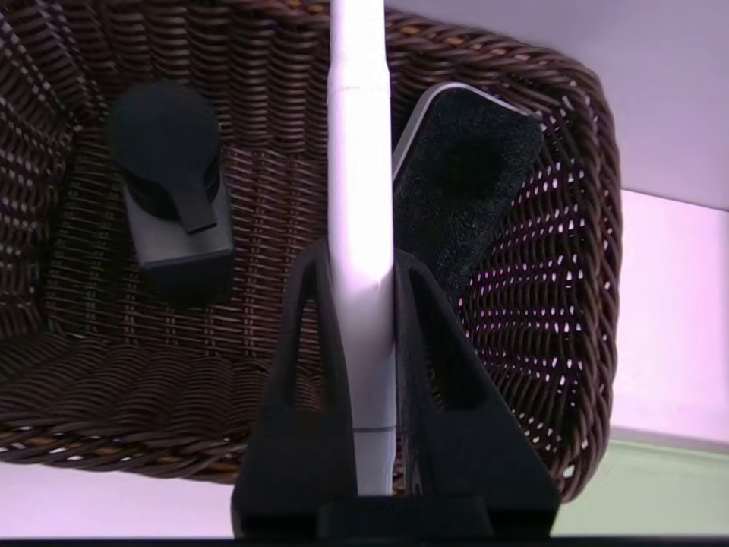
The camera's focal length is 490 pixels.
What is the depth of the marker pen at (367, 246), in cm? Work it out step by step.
True size ≈ 2.0 cm
Edges: (329, 248), (392, 246)
Size in pixels = √((392 − 329)² + (248 − 246)²) = 63 px
Depth = focal length × true size ÷ size in pixels = 490 × 2.0 ÷ 63 = 15.6 cm
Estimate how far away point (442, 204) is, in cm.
23.1
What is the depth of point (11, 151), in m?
0.235
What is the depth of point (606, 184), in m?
0.216
